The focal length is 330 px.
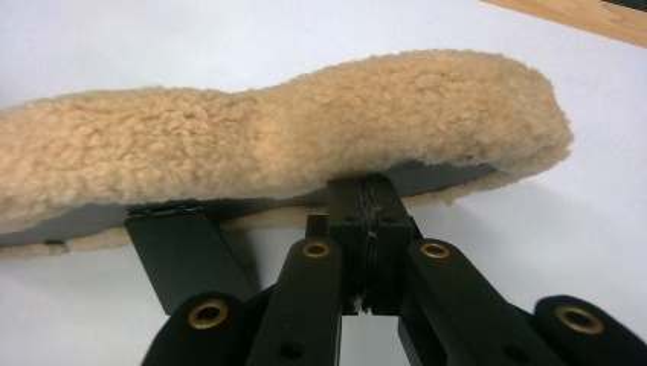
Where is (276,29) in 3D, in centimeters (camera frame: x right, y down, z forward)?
(-4.0, -13.8, 29.6)

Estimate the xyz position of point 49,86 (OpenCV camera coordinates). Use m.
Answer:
(-0.225, -0.081, 0.271)

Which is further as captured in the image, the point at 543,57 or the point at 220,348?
the point at 543,57

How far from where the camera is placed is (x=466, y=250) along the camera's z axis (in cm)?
18.7

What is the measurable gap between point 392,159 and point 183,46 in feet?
0.881

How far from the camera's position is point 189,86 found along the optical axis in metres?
0.265

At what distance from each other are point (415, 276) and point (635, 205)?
0.209 metres

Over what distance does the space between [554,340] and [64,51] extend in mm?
387

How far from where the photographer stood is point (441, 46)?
0.273 meters

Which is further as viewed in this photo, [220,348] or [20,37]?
[20,37]

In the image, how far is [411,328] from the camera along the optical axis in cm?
7.4

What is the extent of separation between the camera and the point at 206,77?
0.270 m

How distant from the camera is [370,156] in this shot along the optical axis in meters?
0.091

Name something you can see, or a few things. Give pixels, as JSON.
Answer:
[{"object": "black strap", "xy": [186, 258]}]

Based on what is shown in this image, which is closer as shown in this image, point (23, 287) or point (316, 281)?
point (316, 281)

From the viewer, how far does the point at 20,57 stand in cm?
29.0

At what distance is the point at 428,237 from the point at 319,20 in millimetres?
218

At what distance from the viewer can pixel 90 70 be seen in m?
0.279
